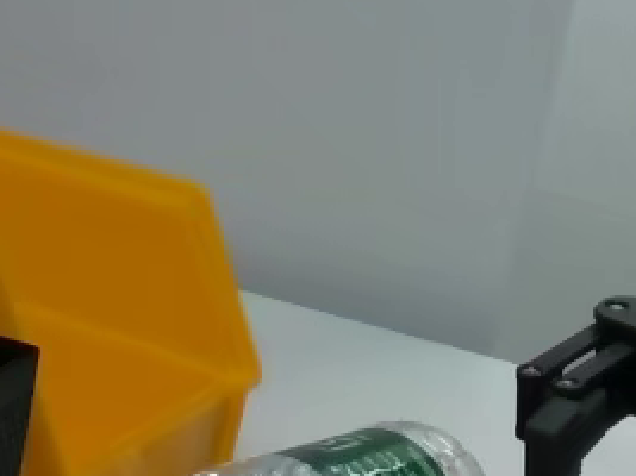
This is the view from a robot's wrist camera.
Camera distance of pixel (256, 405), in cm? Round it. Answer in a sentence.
Pixel (256, 405) is at a depth of 65 cm.
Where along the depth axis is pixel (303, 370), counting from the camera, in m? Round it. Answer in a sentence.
From where the picture was taken, pixel (303, 370) is about 0.72 m away.
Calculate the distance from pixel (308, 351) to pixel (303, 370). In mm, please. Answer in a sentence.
The straight-line distance between pixel (308, 351) and pixel (303, 370) is 34 mm.
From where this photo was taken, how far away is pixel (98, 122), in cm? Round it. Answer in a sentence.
Pixel (98, 122) is at a depth of 86 cm.
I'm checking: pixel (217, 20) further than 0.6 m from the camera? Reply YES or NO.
YES
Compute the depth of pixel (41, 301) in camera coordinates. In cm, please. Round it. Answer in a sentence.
The range from the camera to pixel (41, 301) is 52 cm.
